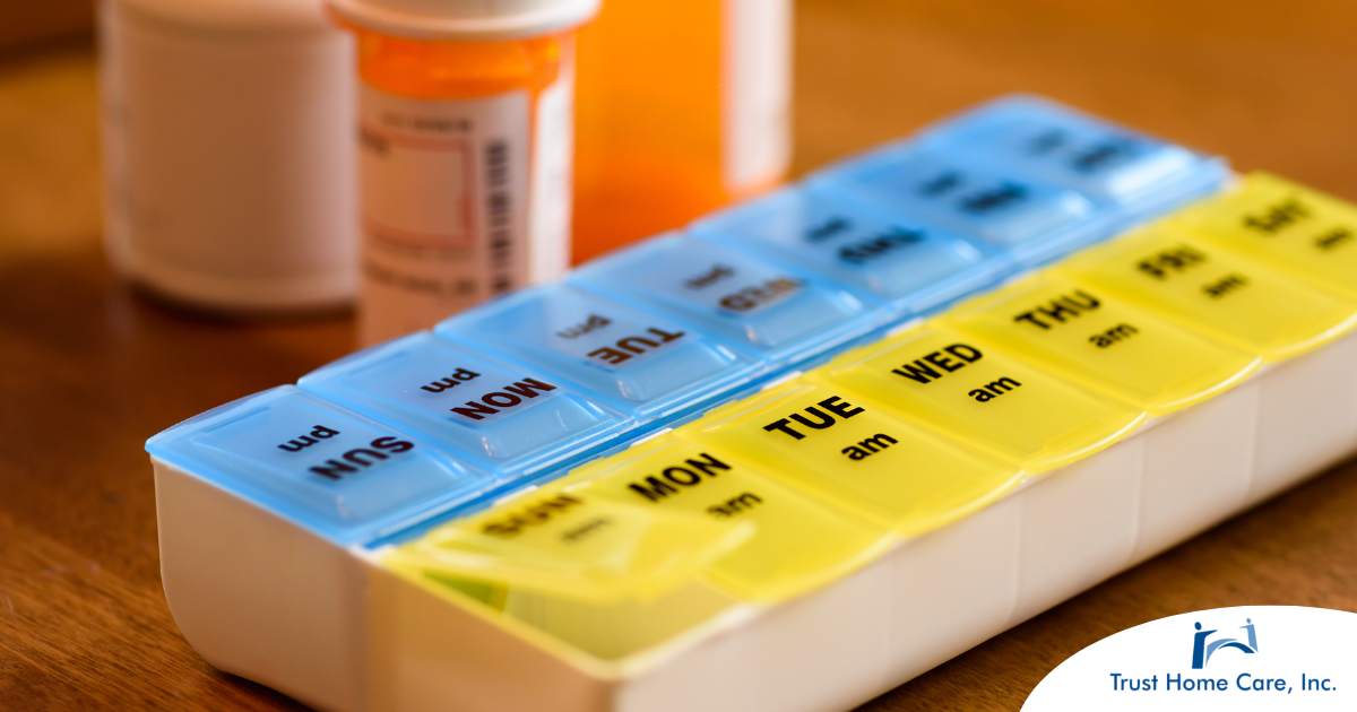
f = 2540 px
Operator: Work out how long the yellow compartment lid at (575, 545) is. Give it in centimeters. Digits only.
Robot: 3.9
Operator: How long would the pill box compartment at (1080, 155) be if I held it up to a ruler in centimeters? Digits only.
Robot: 4.5
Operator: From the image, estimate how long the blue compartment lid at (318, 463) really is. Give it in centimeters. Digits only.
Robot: 3.7
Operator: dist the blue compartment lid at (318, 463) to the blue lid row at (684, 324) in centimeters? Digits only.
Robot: 6.0
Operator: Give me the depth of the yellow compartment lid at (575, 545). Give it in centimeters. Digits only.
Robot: 26.5
